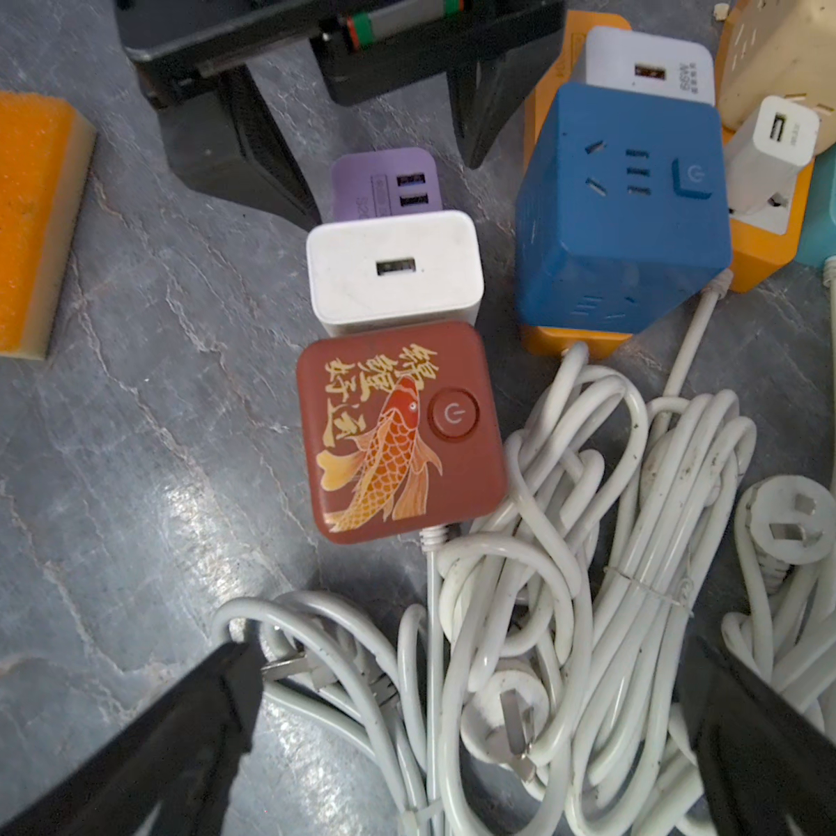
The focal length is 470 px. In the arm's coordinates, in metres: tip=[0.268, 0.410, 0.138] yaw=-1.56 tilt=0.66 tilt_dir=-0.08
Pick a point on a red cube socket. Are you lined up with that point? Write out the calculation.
Red cube socket: at (398, 430)
Going straight down, the gripper lands at: (449, 597)
Error right in the picture ≈ -0.017 m
Error up in the picture ≈ 0.051 m
Picture right, in the arm's axes = (cos(yaw), sin(yaw)) = (cos(-1.56), sin(-1.56)) = (0.011, -1.000)
Picture up, in the arm's axes = (-sin(yaw), cos(yaw)) = (1.000, 0.011)
Move = error right × picture right + error up × picture up = -0.017 × (0.011, -1.000) + 0.051 × (1.000, 0.011) = (0.051, 0.018) m
Goal = tip + move = (0.268, 0.410) + (0.051, 0.018) = (0.319, 0.428) m
Distance to move = √(0.051² + 0.018²) = 0.054 m
Lined up (within 0.02 m)? 0.054 ≥ 0.02, so no
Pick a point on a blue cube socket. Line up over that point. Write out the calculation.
Blue cube socket: at (617, 210)
Going straight down, the gripper lands at: (449, 597)
Error right in the picture ≈ 0.048 m
Error up in the picture ≈ 0.117 m
Picture right, in the arm's axes = (cos(yaw), sin(yaw)) = (cos(-1.56), sin(-1.56)) = (0.011, -1.000)
Picture up, in the arm's axes = (-sin(yaw), cos(yaw)) = (1.000, 0.011)
Move = error right × picture right + error up × picture up = 0.048 × (0.011, -1.000) + 0.117 × (1.000, 0.011) = (0.118, -0.047) m
Goal = tip + move = (0.268, 0.410) + (0.118, -0.047) = (0.386, 0.363) m
Distance to move = √(0.118² + (-0.047)²) = 0.127 m
Lined up to begin with (within 0.02 m)? 0.127 ≥ 0.02, so no
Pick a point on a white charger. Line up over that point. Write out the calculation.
White charger: at (394, 273)
Going straight down, the gripper lands at: (449, 597)
Error right in the picture ≈ -0.020 m
Error up in the picture ≈ 0.097 m
Picture right, in the arm's axes = (cos(yaw), sin(yaw)) = (cos(-1.56), sin(-1.56)) = (0.011, -1.000)
Picture up, in the arm's axes = (-sin(yaw), cos(yaw)) = (1.000, 0.011)
Move = error right × picture right + error up × picture up = -0.020 × (0.011, -1.000) + 0.097 × (1.000, 0.011) = (0.097, 0.021) m
Goal = tip + move = (0.268, 0.410) + (0.097, 0.021) = (0.365, 0.431) m
Distance to move = √(0.097² + 0.021²) = 0.099 m
Lined up to begin with (within 0.02 m)? 0.099 ≥ 0.02, so no
